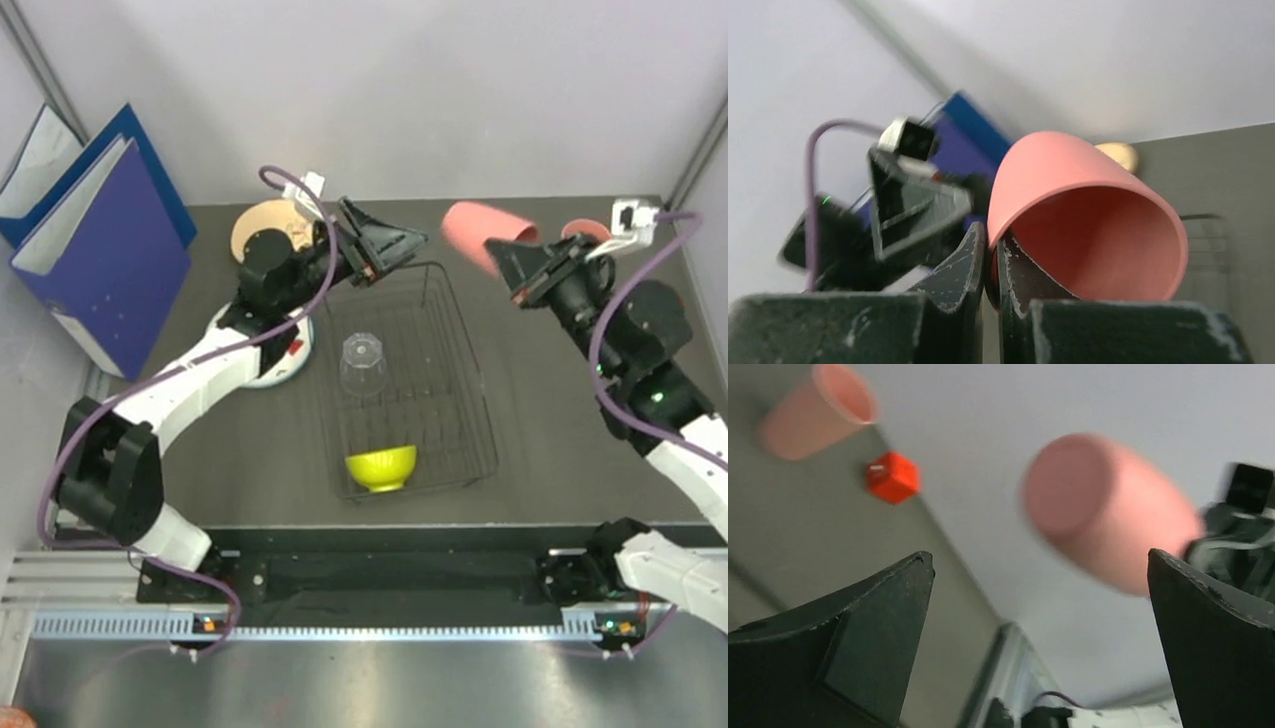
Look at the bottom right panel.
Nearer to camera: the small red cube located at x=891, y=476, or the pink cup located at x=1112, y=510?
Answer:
pink cup
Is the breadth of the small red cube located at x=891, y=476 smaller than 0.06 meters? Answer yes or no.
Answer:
No
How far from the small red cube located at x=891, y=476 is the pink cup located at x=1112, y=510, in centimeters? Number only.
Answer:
49.8
